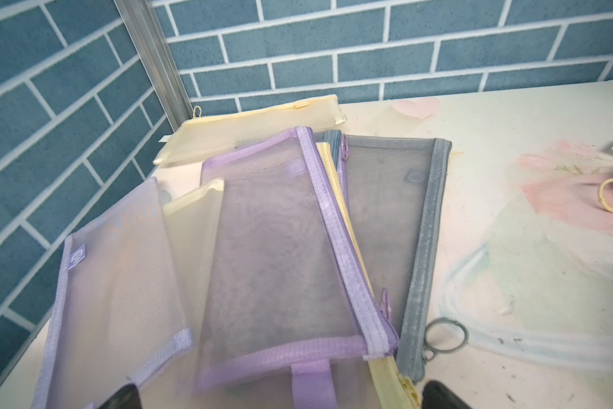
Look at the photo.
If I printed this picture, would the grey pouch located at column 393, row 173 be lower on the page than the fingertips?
no
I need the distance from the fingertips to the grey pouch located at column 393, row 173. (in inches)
9.2
